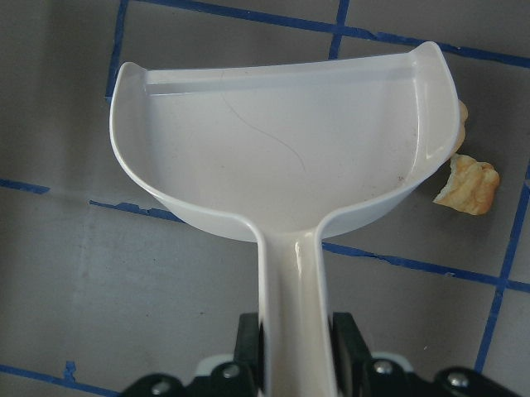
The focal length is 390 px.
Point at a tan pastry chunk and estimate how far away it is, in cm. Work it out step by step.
Location: (468, 192)
Edge pixels: (460, 210), (477, 162)
Apparent size = √((477 - 460)² + (210 - 162)²) = 51 px
Actual size ≈ 5.4 cm
Distance from the camera = focal length · actual size / apparent size = 390 · 5.4 / 51 = 41.3 cm
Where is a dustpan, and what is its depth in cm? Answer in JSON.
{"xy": [282, 157], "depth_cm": 21.7}
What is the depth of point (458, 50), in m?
0.41
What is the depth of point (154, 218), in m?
0.46
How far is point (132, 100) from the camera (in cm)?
22.0
